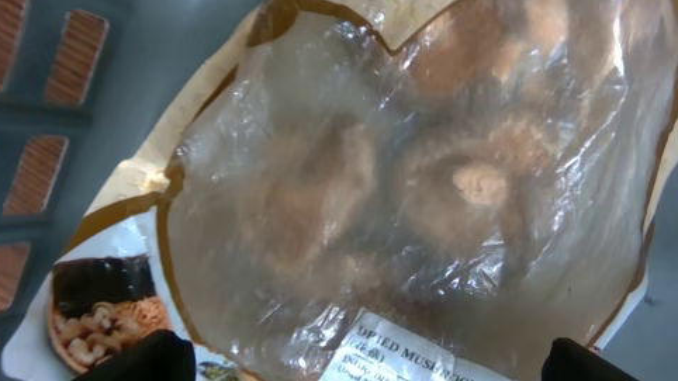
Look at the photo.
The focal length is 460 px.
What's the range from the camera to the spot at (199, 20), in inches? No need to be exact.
I'd estimate 6 in.

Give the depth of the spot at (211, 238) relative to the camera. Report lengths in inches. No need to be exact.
It's 5 in away.

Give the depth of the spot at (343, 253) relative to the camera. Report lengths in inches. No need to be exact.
Around 5 in.

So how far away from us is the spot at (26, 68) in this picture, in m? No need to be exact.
Maybe 0.12 m.

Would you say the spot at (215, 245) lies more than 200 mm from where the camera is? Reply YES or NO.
NO

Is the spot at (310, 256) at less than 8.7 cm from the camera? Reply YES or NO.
NO

